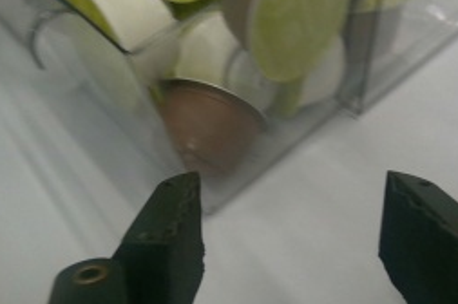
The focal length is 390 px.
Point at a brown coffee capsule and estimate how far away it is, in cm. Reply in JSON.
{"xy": [214, 125], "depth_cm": 16.6}
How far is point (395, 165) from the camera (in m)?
0.20
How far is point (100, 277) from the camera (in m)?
0.07
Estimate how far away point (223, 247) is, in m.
0.18
